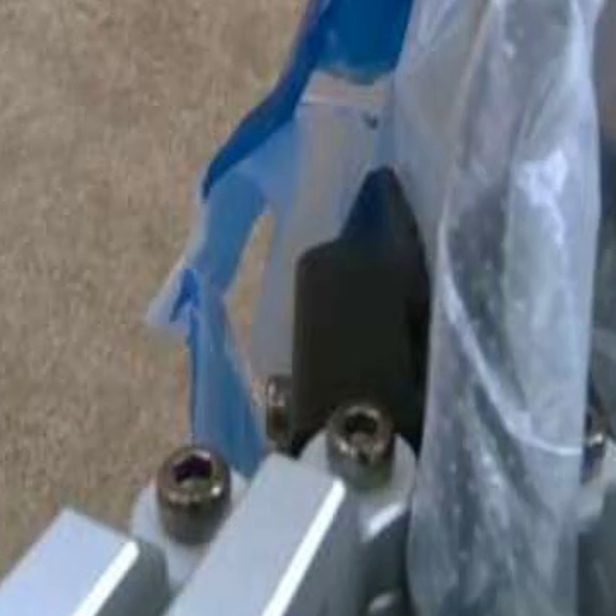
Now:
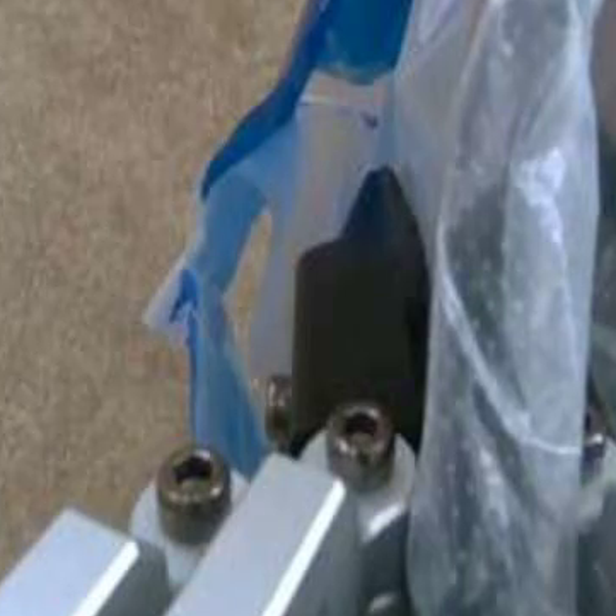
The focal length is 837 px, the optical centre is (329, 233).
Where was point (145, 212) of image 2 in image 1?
[172, 233]
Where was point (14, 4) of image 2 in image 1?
[44, 45]
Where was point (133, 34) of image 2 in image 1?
[155, 68]
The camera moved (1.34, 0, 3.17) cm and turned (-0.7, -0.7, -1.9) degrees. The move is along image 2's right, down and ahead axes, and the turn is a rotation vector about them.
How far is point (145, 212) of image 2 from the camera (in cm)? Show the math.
Same point in image 1: (172, 233)
Lens distortion: small
With the camera's turn undone = (172, 233) rotated by (0.7, 0.7, 1.9) degrees = (183, 218)
Disparity in x = 183 - 145 = 38 px
Pixels from centre = 183 - 329 = -146 px
Depth = (focal length * move right - pixels from centre * move ahead) / disparity = (837 * 1.34 - (-146) * 3.17) / 38 = (1121.58 - (-462.82)) / 38 = 1584.4 / 38 = 41.7 cm
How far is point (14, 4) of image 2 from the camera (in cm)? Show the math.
Same point in image 1: (44, 45)
Lens distortion: small, but non-square pixels can throw off triangulation
Depth by eye: about 42.7 cm
